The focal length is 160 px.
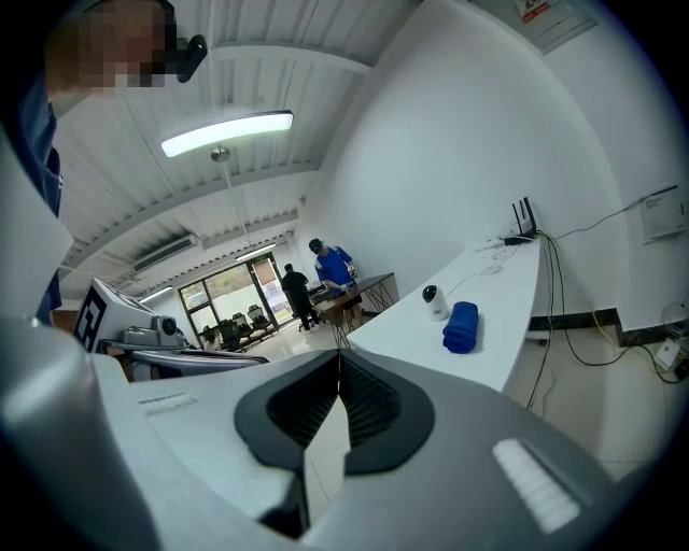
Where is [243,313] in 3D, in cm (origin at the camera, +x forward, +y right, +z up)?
(427.3, -295.7, -123.7)

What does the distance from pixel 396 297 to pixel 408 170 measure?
58.66 inches

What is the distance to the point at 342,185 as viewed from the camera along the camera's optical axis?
2092 millimetres

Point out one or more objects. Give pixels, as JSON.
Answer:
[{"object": "red-lettered sign", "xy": [537, 10]}]

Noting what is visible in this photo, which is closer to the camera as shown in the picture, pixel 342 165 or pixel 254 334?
pixel 342 165

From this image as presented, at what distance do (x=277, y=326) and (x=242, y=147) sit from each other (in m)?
4.372

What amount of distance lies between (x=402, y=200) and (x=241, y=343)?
5.009m

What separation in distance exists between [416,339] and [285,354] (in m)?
2.923

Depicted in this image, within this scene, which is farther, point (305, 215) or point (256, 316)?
point (256, 316)

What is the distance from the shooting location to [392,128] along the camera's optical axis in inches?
45.67

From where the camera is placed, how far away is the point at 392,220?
5.442 ft

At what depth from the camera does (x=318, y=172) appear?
8.123 feet

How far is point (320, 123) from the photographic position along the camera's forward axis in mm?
1629

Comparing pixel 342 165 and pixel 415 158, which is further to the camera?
pixel 342 165

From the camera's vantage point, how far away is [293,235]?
4799 millimetres

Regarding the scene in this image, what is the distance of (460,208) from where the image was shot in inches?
41.05

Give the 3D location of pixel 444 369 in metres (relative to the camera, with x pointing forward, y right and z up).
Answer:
(0.273, 0.205, -0.201)

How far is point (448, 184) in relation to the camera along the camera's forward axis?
3.407 feet
